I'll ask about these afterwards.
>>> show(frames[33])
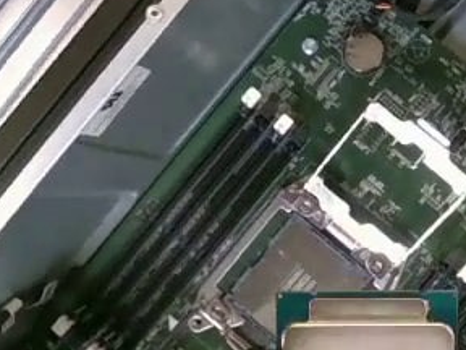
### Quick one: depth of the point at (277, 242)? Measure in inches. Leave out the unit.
12.7

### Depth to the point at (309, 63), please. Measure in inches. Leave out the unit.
12.8

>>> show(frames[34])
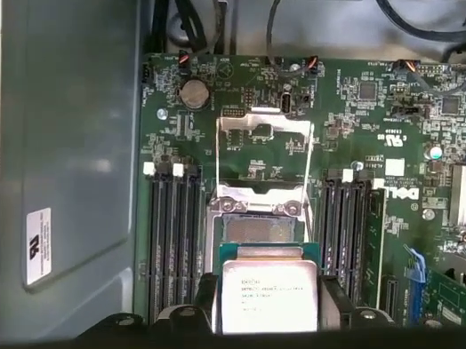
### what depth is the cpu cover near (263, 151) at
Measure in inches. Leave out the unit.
9.9

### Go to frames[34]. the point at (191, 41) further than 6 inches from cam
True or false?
True

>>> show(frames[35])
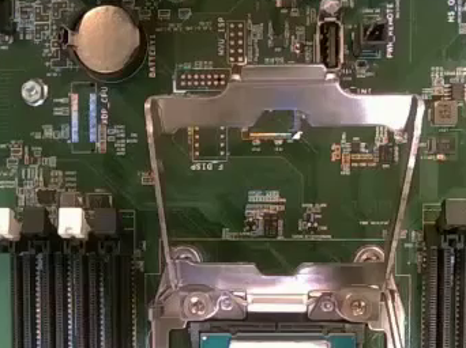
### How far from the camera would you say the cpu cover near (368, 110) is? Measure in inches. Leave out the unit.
6.3

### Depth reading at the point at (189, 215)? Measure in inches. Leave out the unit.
6.4

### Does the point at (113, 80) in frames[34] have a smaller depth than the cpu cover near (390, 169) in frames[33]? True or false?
True

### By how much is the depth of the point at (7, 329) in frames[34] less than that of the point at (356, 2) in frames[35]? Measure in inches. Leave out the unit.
1.3

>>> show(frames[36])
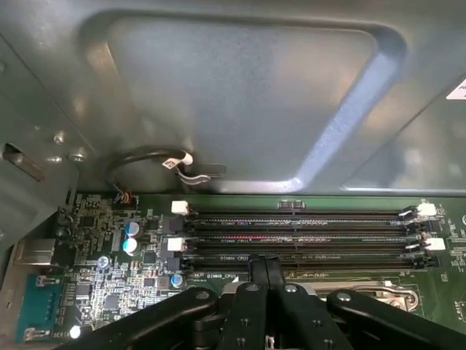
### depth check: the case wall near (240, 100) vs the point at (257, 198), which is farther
point at (257, 198)

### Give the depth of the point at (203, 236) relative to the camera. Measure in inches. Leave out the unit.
7.2

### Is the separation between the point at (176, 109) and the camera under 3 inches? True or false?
False

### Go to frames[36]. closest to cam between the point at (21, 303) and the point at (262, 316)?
point at (262, 316)

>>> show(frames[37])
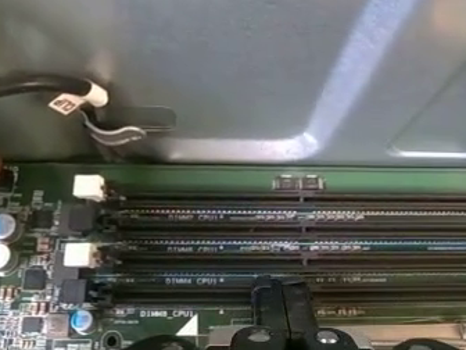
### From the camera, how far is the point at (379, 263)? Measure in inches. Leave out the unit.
7.1

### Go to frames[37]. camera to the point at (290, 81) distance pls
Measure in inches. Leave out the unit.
5.7

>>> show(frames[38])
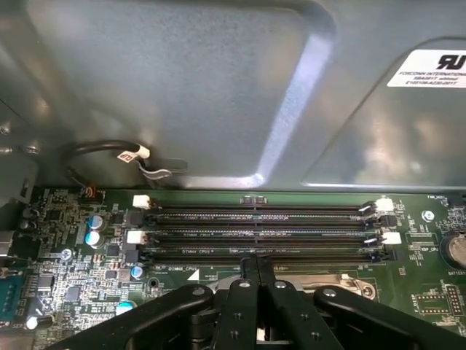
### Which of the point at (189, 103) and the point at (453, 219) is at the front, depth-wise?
point at (189, 103)

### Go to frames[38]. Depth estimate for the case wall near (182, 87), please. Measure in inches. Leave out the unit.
4.1

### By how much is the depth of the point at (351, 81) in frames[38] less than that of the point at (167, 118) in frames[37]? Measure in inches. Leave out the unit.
2.7

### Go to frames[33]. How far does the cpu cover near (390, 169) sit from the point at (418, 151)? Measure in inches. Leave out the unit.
0.7

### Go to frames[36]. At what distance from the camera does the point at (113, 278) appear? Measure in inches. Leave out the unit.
6.8

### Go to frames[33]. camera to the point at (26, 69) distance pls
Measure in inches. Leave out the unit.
14.7

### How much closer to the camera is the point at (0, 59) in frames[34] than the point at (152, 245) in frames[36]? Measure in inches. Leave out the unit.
2.7

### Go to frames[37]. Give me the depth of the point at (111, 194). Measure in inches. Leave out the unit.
6.7

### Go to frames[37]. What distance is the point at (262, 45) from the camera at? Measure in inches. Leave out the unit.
5.0

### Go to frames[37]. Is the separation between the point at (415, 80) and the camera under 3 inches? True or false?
False

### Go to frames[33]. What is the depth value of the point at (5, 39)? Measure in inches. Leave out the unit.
14.8

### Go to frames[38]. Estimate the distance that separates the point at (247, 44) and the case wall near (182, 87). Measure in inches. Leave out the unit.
1.2

